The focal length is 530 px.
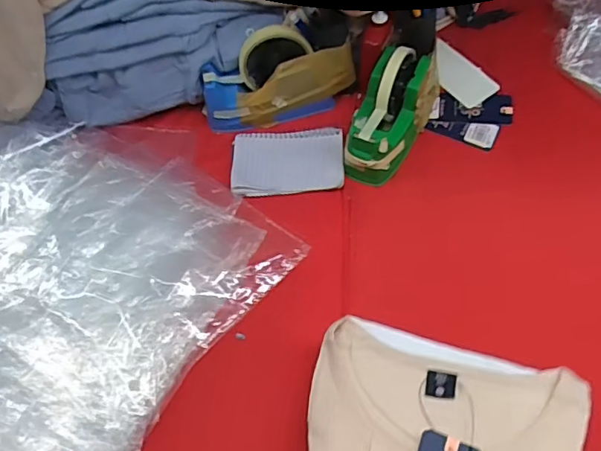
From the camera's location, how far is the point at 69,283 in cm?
57.3

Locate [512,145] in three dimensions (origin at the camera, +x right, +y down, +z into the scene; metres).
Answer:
(0.254, -0.096, 0.630)

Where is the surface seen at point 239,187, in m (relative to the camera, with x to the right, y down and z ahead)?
(-0.072, -0.045, 0.629)

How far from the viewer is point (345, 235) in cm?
59.7

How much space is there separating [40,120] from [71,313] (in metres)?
0.256

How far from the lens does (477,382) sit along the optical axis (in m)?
0.446

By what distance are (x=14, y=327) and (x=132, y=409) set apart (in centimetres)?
16.0

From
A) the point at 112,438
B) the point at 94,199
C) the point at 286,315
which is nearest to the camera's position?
the point at 112,438

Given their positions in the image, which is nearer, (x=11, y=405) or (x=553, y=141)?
(x=11, y=405)

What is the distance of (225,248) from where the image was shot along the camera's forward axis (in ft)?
1.954

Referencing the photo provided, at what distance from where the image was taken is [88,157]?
65.5 cm

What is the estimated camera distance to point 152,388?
514 mm

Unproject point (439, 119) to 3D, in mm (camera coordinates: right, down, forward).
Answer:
(173, -131, 652)

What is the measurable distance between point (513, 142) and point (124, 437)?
53.3cm

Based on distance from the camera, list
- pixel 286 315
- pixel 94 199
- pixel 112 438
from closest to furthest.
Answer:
pixel 112 438
pixel 286 315
pixel 94 199

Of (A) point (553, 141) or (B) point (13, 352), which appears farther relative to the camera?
(A) point (553, 141)

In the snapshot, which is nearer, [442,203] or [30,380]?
[30,380]

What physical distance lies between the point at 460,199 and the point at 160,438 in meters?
0.417

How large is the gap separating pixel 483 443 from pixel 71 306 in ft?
1.384

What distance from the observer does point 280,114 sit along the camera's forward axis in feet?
2.162

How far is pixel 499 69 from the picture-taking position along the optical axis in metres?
0.665

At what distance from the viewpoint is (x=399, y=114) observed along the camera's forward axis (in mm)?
605
